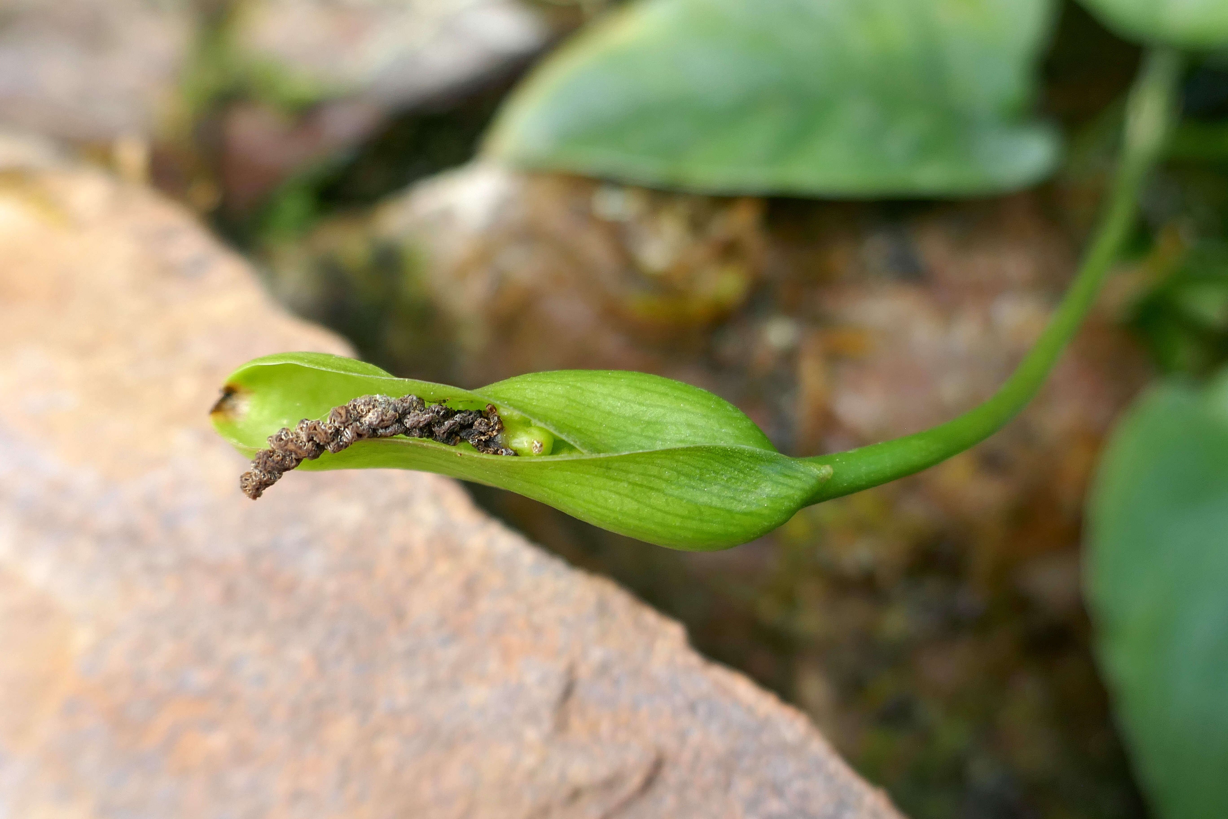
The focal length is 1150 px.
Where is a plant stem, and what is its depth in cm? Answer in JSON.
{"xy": [1064, 318], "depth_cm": 9.7}
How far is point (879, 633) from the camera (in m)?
0.13
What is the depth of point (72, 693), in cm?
8.2
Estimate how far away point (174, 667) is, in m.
0.08
